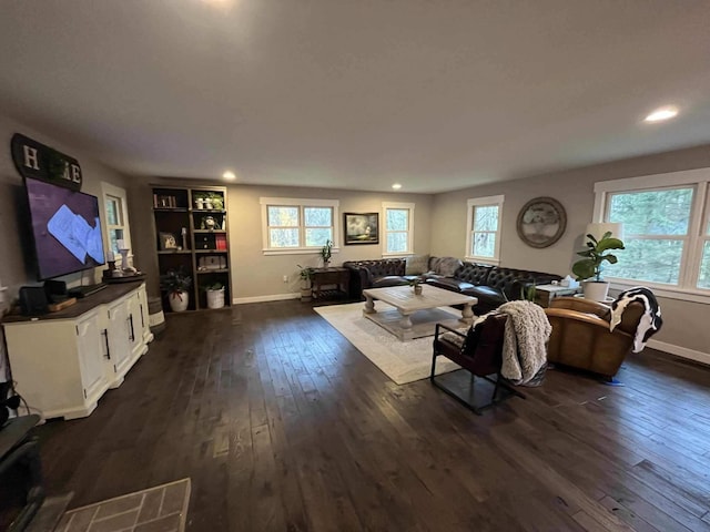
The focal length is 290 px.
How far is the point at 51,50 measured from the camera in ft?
4.96

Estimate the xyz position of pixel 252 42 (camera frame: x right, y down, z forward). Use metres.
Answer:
(-0.52, -1.12, 1.45)

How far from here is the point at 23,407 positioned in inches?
85.8

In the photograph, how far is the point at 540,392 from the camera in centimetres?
273

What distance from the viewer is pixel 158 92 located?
1.99 meters

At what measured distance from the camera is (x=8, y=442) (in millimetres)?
1482

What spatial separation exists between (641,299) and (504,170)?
270 cm

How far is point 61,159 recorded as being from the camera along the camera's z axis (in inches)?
112

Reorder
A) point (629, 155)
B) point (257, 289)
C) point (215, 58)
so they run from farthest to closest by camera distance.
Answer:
1. point (257, 289)
2. point (629, 155)
3. point (215, 58)

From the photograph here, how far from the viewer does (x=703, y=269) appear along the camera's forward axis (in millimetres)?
3367

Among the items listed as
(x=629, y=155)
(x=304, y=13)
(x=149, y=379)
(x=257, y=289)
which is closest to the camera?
(x=304, y=13)

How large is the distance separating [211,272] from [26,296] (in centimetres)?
341

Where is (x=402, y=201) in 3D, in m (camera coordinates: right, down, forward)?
(1.20, -1.65, 7.31)

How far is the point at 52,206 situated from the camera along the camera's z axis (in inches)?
100

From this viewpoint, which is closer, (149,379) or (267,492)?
(267,492)

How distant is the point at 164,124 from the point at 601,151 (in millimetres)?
4796

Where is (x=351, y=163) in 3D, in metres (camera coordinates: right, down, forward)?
(-0.06, -1.46, 4.09)

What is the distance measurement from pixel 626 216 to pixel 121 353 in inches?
255

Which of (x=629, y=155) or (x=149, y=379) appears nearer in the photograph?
(x=149, y=379)

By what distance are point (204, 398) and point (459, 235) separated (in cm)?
603

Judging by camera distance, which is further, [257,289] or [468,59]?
[257,289]

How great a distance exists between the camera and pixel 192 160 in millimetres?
3871

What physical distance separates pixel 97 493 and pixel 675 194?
6.20 metres
